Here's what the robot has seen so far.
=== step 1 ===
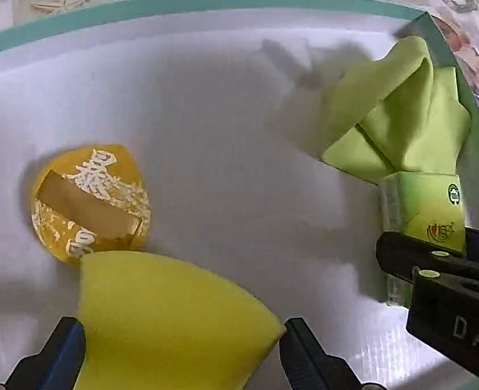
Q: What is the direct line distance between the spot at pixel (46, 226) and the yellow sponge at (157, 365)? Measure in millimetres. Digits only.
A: 72
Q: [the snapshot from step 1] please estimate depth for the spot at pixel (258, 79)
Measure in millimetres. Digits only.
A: 181
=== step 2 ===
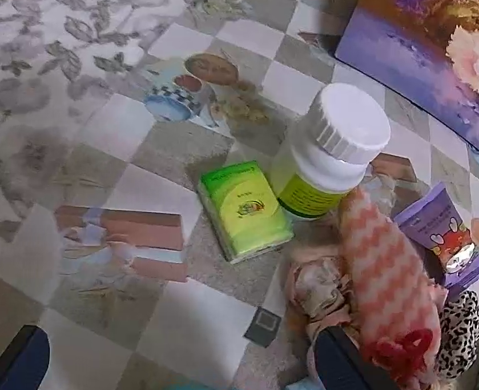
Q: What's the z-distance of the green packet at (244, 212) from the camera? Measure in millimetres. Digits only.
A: 235
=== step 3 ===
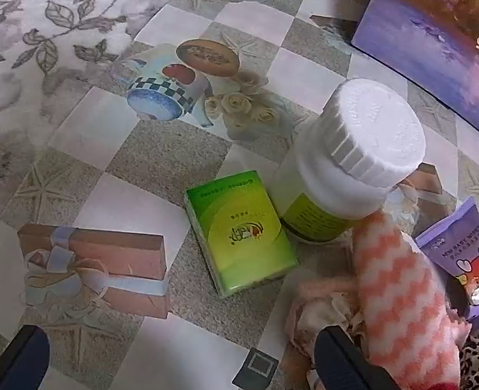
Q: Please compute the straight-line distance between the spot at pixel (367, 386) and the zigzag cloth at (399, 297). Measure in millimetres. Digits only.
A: 110
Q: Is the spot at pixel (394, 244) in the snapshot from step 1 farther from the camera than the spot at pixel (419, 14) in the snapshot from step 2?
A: no
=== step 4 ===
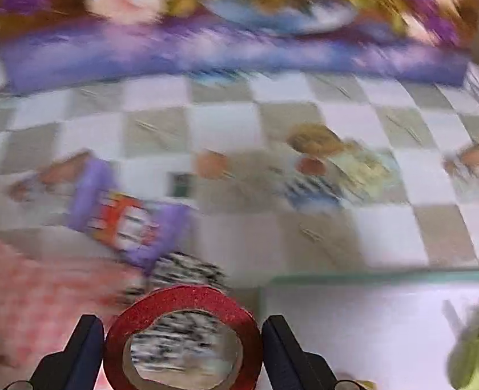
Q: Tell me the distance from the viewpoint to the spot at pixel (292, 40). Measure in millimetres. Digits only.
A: 355
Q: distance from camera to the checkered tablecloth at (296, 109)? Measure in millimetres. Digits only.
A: 348
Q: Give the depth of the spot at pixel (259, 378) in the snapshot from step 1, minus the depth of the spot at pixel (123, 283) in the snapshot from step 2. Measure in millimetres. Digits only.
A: -75
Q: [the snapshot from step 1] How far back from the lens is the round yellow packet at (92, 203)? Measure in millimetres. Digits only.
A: 128
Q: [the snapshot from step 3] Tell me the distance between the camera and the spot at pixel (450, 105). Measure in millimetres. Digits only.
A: 324
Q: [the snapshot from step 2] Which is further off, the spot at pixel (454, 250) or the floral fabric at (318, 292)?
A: spot at pixel (454, 250)
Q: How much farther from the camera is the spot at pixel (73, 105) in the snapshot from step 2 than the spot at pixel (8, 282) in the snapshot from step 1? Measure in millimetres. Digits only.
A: 144
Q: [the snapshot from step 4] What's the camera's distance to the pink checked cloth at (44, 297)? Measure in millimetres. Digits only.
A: 193
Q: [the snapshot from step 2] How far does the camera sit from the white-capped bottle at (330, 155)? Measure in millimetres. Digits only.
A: 200
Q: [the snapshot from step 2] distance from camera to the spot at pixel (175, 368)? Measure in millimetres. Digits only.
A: 199
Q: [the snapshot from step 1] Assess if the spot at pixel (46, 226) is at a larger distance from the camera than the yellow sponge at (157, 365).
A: yes
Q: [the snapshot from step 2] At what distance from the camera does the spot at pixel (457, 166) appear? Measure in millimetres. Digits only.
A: 355
